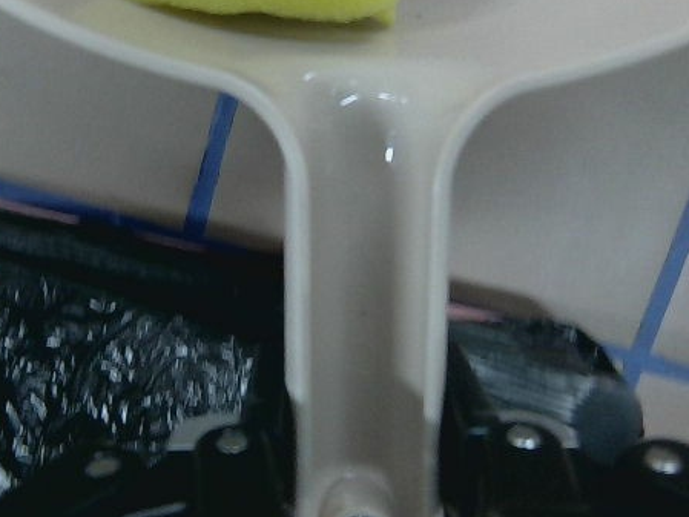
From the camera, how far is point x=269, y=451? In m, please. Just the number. 0.107
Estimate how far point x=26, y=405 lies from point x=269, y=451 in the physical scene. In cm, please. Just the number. 25.2
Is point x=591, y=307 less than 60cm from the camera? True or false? True.
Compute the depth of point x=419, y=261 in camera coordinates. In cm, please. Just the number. 14.1
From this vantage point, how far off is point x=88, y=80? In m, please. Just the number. 0.340
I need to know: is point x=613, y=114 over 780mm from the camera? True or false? False.
